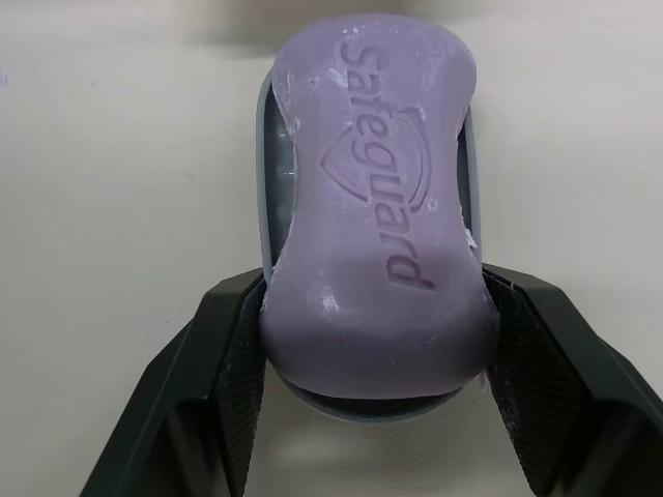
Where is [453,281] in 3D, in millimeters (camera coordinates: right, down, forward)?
(22, 6, 76)

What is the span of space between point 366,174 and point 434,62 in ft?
0.106

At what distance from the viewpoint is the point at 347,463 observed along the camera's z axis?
96 mm

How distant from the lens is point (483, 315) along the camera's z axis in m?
0.078

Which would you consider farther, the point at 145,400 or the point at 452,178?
the point at 452,178

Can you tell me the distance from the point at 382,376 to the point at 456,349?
0.014m

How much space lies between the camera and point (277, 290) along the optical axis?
79mm

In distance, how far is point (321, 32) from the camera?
0.287 feet

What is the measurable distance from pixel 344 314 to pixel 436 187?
3.1 cm

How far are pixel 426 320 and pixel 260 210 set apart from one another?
0.049 metres

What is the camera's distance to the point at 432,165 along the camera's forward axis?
82mm

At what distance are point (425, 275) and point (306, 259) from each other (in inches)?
0.88

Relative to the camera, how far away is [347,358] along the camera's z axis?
7.3 centimetres

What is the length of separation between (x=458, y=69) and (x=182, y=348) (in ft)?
0.270

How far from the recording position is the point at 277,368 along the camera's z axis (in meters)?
0.080

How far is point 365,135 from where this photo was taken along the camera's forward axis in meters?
0.081

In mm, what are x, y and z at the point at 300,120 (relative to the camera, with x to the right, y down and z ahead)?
(-7, -28, 86)

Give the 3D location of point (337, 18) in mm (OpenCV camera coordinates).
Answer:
(1, -52, 90)

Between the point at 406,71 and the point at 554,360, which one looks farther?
the point at 406,71

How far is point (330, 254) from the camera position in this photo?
0.248ft
